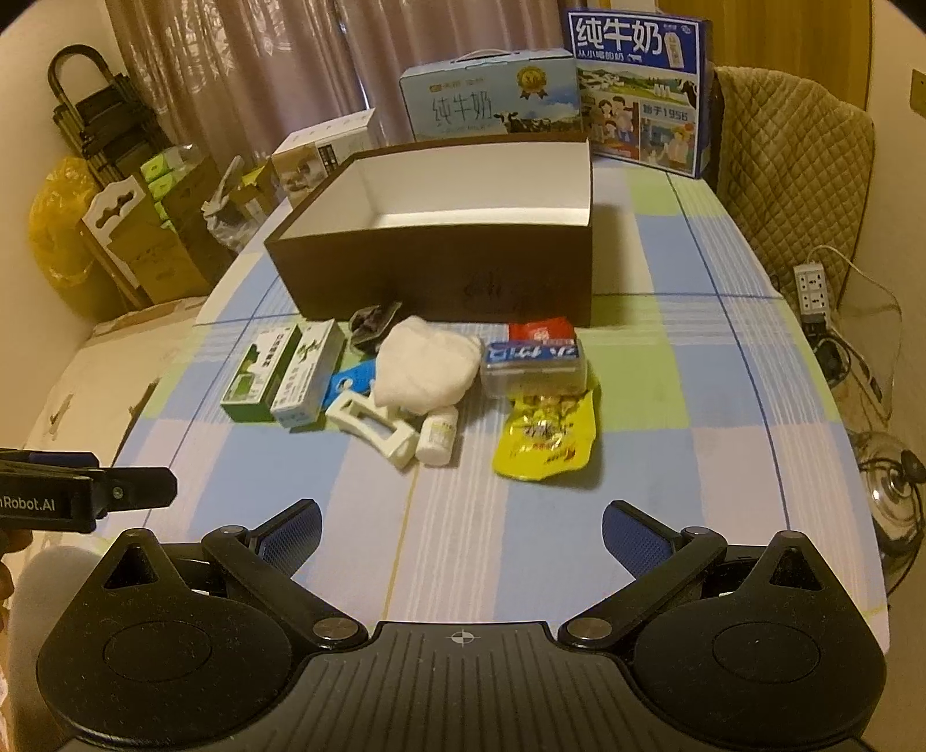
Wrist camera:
[INFO] the small white bottle seen at (438, 429) grip opening: 27 millimeters.
[INFO] breadth of the white cloth seen at (426, 367): 80 millimeters.
[INFO] the small white bottle seen at (438, 429) estimated length: 48 millimeters.
[INFO] the yellow pouch seen at (548, 434) physical width: 78 millimeters.
